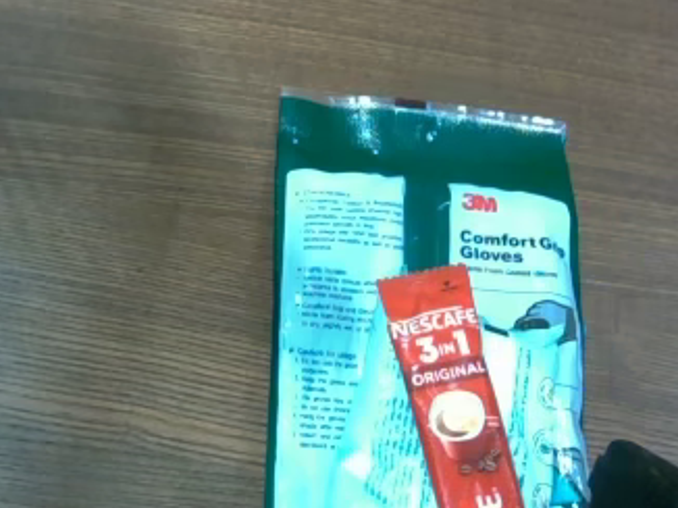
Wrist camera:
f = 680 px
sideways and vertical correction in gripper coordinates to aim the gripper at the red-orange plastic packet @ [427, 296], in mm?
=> Shift 64 mm to the right and 49 mm down.
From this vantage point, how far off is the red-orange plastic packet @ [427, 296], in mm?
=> Close to 238 mm.
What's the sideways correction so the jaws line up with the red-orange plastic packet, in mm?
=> It's 64 mm to the right.
